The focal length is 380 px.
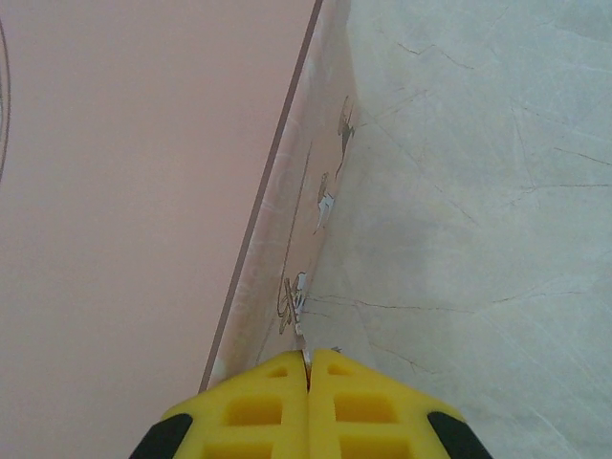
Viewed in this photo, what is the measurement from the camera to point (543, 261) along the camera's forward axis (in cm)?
14.2

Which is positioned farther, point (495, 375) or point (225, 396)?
point (495, 375)

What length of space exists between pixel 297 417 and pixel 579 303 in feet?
0.421

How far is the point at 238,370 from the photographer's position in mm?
81

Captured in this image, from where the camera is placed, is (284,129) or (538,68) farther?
(538,68)

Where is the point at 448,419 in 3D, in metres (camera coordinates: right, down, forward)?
(0.024, 0.031, 0.062)

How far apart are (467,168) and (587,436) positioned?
0.108 meters

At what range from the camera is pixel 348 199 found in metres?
0.159

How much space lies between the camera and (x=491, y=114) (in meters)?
0.148

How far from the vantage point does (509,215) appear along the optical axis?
0.145 m

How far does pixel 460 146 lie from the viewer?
15.0cm

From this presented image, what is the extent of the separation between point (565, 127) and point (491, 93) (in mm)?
30

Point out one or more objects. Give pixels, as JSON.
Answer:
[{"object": "key", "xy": [303, 342]}]

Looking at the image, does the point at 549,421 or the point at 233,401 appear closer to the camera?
the point at 233,401

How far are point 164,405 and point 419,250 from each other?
4.31 inches

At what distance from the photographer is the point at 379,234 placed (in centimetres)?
15.6

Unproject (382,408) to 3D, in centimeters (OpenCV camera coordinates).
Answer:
(1.5, 3.3, 7.0)

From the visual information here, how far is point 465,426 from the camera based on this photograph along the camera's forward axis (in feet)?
0.197
